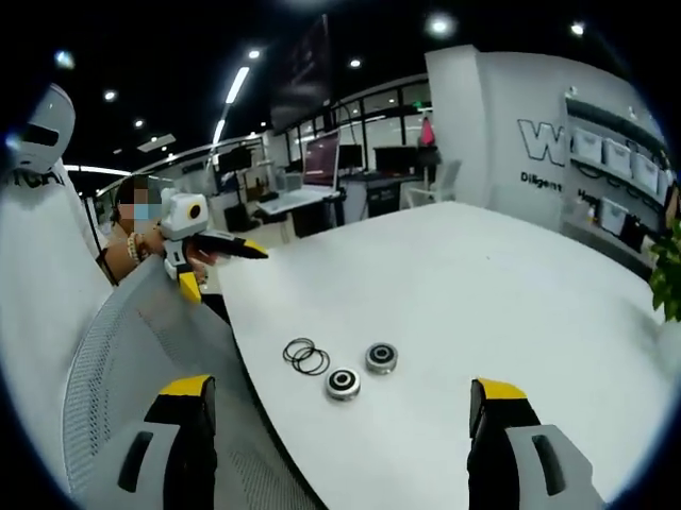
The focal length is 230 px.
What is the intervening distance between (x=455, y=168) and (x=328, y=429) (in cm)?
230.1

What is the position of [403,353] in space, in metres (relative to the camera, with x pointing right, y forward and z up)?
(0.083, 0.288, -0.117)

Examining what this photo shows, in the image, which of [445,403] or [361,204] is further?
[361,204]

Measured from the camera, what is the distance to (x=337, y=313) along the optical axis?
378 mm

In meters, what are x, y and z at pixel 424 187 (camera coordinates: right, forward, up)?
(0.905, 2.307, 0.921)

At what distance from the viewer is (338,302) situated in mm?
406

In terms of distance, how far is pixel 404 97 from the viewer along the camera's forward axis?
2.841 m

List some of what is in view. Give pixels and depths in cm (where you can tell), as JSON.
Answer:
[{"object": "wheels", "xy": [344, 385], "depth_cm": 23.2}, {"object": "rings", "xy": [304, 357]}]

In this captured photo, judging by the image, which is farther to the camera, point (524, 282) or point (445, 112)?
point (445, 112)

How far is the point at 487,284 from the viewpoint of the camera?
408 millimetres

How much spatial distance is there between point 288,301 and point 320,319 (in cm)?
8.8

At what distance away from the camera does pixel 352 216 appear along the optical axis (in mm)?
2310

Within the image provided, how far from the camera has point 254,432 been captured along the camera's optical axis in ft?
0.635

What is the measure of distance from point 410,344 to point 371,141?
14.322 feet

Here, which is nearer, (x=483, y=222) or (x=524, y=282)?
(x=524, y=282)

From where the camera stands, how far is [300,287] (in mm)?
462

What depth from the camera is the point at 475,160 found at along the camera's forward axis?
1759mm

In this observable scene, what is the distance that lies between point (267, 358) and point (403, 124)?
12.998ft
